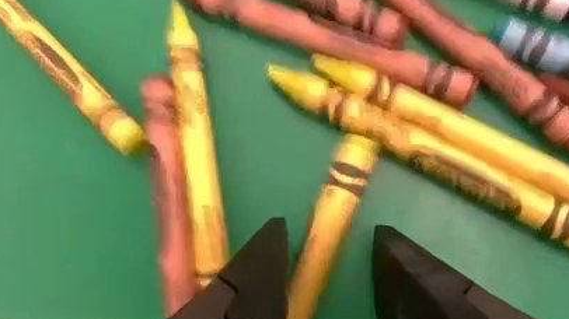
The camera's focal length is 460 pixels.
Question: Can you tell how far the yellow crayon at (324, 244) is from the camera? Use a full sentence.
Answer: The camera sees the yellow crayon at (324, 244) at a depth of 4.3in.

Question: State how much farther from the camera the surface at (97, 137) is than the surface at (191, 305). Use a full sentence.
Answer: The depth offset of the surface at (97, 137) relative to the surface at (191, 305) is 2.4in.

Question: From where this photo was taken, how far away is the surface at (38, 188)? Use a full sentence.
Answer: From the viewpoint of this photo, the surface at (38, 188) is 5.0in away.

Question: hey which is further back, the surface at (464, 157) or the surface at (14, 119)
Use a full sentence.
Answer: Between the surface at (464, 157) and the surface at (14, 119), the object deeper in the scene is the surface at (14, 119).

Question: distance between the surface at (243, 151) and the yellow crayon at (324, 244)? Use a full sentence.
Answer: distance from the surface at (243, 151) to the yellow crayon at (324, 244) is roughly 1.3in

Question: How far is the surface at (510, 66) from where the picture was taken? Tell me briefly.
Answer: The surface at (510, 66) lies at roughly 4.6in from the camera.

